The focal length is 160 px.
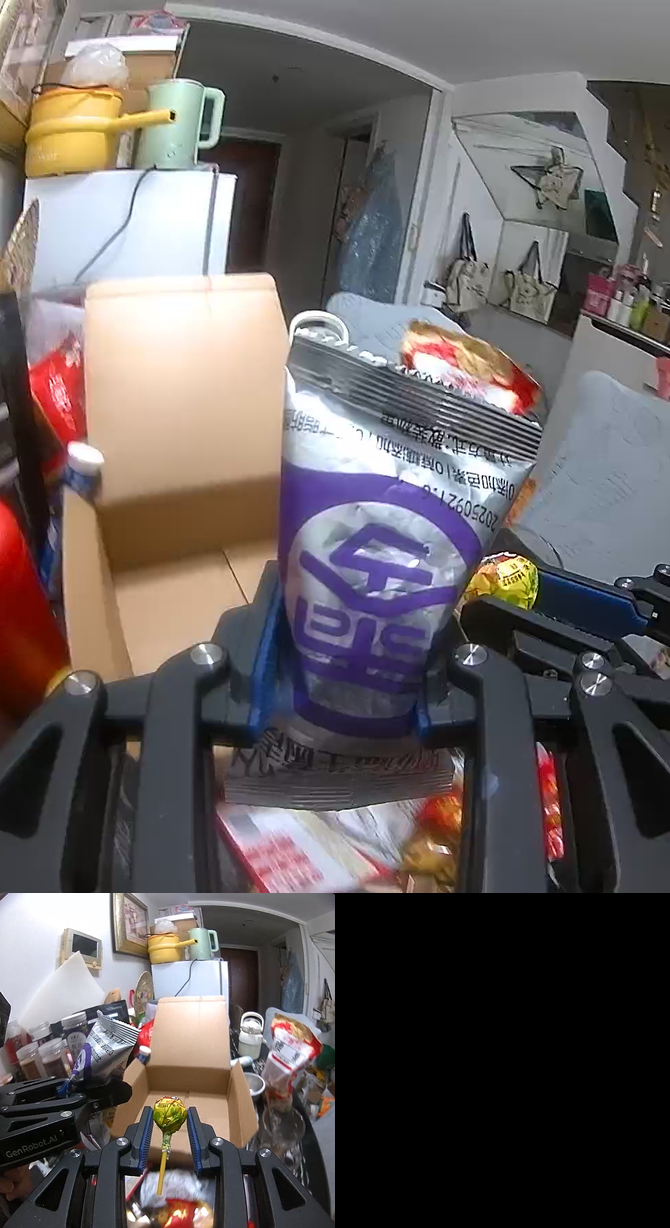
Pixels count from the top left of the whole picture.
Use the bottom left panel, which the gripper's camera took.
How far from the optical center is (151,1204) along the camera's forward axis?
0.524 feet

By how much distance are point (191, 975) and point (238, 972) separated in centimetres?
302.4

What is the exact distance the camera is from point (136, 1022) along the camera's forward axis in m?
0.71

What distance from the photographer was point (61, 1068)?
267 millimetres

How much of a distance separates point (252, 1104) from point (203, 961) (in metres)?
0.95

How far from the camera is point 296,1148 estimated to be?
0.23m

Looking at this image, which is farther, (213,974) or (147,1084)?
(213,974)

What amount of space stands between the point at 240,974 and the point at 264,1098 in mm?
3719

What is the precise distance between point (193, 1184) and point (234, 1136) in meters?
0.13

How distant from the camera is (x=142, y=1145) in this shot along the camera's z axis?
0.07 meters

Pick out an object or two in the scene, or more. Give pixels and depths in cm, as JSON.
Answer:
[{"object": "open brown cardboard box", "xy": [235, 1078], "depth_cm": 33.9}]

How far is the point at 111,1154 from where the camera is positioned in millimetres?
64

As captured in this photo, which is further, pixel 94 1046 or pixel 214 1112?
pixel 214 1112

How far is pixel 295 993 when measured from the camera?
137.2cm

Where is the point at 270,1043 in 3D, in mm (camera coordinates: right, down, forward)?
(558, -98, 731)

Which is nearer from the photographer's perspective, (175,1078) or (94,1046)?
(94,1046)

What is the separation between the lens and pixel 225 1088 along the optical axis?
0.42 m

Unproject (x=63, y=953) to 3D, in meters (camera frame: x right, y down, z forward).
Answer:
(-0.353, -0.371, 0.361)
